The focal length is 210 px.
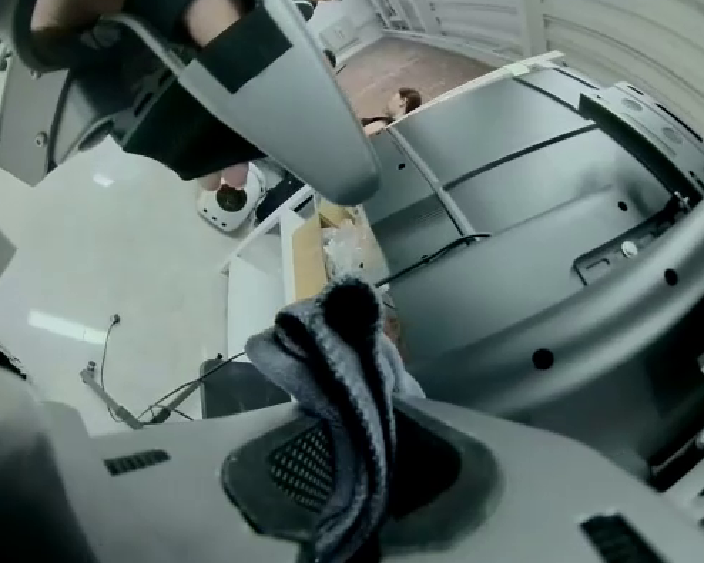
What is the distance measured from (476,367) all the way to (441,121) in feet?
1.461

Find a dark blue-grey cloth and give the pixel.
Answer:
[328, 357]

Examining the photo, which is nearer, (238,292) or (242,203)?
(238,292)

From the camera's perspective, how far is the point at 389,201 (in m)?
0.289

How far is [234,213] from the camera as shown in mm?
1297

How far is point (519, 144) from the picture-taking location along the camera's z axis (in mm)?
244

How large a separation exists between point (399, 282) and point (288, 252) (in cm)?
68.1

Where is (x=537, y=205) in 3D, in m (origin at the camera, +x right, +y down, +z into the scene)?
(0.223, -0.095, 0.202)

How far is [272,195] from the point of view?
5.549ft

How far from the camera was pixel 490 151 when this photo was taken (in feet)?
0.877

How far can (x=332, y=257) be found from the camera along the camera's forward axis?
636 mm

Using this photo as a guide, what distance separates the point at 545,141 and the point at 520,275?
0.252 m

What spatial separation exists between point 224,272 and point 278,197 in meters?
0.758

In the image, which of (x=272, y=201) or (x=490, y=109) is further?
(x=272, y=201)

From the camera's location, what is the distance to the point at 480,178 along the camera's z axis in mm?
259

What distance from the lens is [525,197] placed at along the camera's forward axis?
21.4cm

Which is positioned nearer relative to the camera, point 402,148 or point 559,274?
point 559,274

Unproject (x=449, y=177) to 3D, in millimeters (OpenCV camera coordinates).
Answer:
(144, -157, 288)
